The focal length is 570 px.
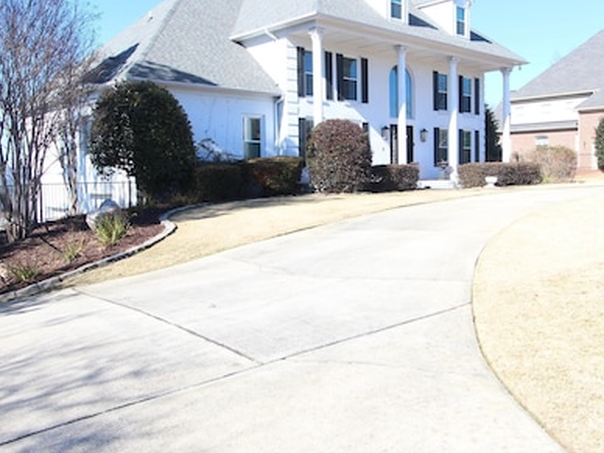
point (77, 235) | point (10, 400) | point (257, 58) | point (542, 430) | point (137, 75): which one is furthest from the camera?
point (257, 58)

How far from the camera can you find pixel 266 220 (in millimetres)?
12786

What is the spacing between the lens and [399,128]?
23.2m

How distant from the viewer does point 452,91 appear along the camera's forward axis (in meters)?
24.4

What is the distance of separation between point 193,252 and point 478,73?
22.7m

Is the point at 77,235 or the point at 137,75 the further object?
the point at 137,75

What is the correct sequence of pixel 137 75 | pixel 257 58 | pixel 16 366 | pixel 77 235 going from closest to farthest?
pixel 16 366
pixel 77 235
pixel 137 75
pixel 257 58

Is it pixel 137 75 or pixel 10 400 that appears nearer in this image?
pixel 10 400

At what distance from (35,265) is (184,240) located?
2545 millimetres

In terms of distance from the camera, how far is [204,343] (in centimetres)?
534

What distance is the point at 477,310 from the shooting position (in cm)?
558

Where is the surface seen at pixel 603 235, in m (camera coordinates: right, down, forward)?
(4.69, 0.15, 8.40)

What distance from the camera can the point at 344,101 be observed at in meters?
22.9

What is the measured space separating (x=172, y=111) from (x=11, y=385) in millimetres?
12395

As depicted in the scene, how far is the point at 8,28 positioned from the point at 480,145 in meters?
21.4

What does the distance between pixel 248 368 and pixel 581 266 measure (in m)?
4.31

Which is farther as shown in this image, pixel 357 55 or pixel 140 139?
pixel 357 55

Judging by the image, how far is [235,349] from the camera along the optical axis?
507 cm

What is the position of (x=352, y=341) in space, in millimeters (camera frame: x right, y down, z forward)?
(454, 1007, 5026)

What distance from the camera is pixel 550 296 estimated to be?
563cm

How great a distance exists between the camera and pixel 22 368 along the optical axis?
5.20 meters

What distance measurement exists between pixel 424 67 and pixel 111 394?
2397 centimetres

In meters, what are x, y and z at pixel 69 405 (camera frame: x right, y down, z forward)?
(-1.59, 1.23, 4.23)
